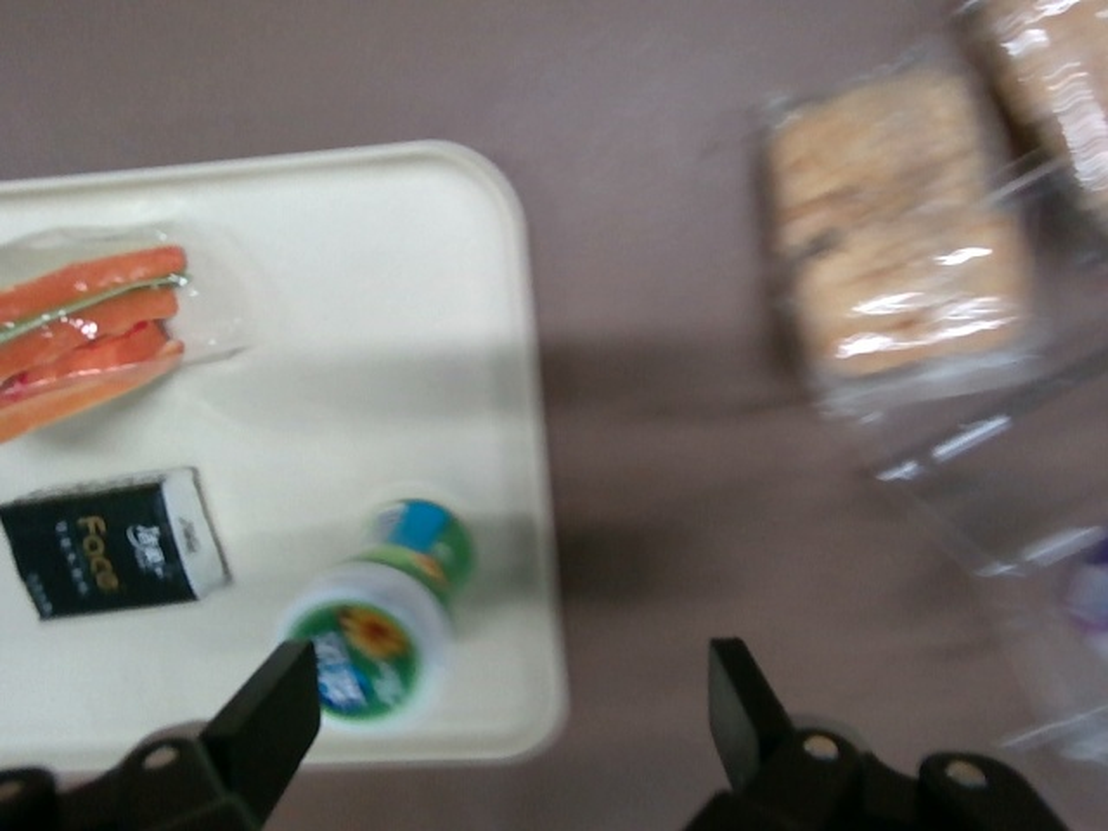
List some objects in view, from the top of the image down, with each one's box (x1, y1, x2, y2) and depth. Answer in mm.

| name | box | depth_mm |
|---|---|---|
| white tray | [0, 142, 566, 770] | 274 |
| clear plastic container | [850, 166, 1108, 763] | 277 |
| packaged orange sandwich | [0, 230, 216, 441] | 236 |
| green white bottle | [280, 499, 474, 729] | 192 |

